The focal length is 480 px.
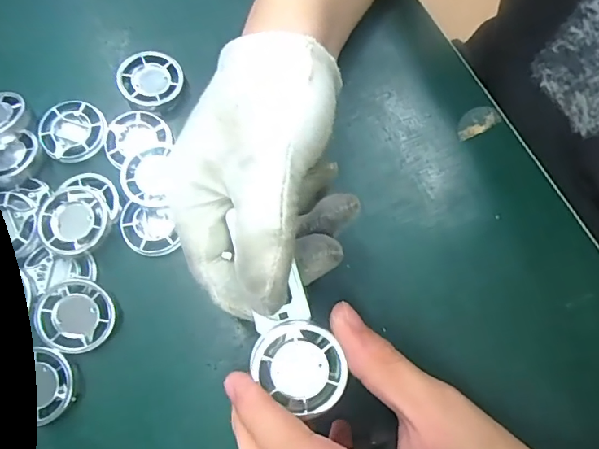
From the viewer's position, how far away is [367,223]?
0.938ft

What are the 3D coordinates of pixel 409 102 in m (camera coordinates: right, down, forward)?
(0.071, -0.079, 0.308)

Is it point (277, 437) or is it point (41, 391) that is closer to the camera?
point (277, 437)

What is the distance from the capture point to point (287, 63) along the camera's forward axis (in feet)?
0.649

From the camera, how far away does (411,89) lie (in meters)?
0.311

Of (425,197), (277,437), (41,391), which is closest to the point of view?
(277,437)

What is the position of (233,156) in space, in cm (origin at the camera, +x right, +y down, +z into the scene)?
(-2.6, -2.7, 19.2)

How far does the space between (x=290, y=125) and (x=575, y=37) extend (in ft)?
0.799

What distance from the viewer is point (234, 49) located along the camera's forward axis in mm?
208

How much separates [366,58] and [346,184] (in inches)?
3.46

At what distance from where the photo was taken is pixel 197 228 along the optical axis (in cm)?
20.5

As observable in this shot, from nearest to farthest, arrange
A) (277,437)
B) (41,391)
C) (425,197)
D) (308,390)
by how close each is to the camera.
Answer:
1. (277,437)
2. (308,390)
3. (41,391)
4. (425,197)

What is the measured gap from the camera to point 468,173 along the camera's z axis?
291 mm

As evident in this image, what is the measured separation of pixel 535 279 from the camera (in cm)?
28.0

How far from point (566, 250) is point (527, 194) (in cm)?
3.9

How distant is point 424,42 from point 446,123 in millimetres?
63

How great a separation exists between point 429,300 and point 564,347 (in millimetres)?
77

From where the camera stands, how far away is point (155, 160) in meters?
0.276

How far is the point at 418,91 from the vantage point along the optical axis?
0.311 meters

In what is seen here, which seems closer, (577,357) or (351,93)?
(577,357)

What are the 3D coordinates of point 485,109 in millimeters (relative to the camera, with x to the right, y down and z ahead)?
(118, -73, 305)

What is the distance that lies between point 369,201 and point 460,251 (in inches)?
2.43

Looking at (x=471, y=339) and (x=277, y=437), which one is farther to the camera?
(x=471, y=339)
